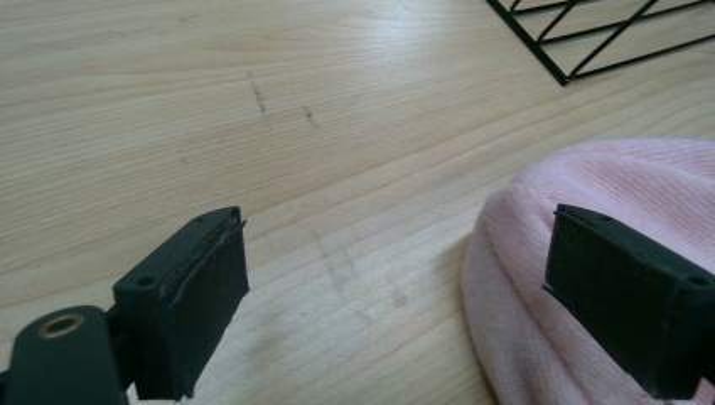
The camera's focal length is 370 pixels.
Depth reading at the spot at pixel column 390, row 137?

About 18.8 centimeters.

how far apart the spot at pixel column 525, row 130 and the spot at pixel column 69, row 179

Looks like 22.4 centimeters.

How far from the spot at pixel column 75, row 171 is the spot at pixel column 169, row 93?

Estimated: 5.7 centimeters.

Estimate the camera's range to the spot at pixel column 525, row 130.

It's roughly 20.1 centimeters from the lens.

